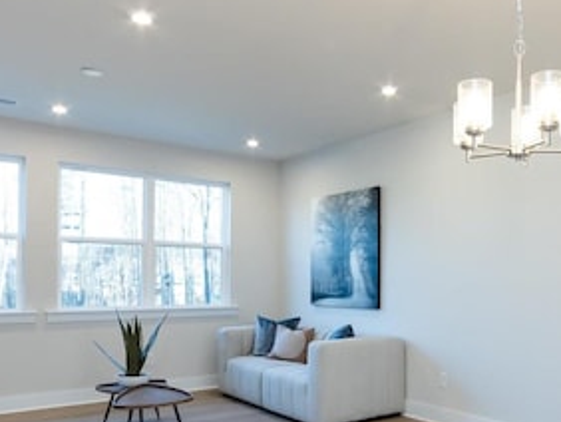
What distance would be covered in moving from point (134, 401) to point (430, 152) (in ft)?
10.1

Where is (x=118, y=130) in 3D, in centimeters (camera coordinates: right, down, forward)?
(-148, -73, 609)

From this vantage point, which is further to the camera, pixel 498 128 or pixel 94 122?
pixel 94 122

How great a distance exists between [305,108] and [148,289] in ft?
8.74

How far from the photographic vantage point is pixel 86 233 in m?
6.13

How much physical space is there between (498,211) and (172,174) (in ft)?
11.9

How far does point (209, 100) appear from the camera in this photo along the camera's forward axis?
4.93 m

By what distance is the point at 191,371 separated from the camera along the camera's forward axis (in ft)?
21.0

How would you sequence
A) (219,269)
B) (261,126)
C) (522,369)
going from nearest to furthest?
(522,369) → (261,126) → (219,269)

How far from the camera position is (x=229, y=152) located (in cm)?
678

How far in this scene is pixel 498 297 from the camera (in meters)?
4.11

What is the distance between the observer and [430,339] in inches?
185

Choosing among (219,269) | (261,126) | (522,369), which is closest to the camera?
(522,369)

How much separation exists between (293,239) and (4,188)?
2.79 meters

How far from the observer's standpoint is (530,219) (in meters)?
3.92

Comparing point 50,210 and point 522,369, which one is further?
point 50,210

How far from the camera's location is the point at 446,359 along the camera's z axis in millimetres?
4521

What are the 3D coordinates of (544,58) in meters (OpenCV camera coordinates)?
(1.70, -0.98, 3.58)

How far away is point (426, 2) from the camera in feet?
9.90

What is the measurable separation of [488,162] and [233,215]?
3290 mm

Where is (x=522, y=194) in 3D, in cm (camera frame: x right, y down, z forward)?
(177, -13, 400)

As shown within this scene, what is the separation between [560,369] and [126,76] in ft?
12.0

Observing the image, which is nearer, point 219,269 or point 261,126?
point 261,126
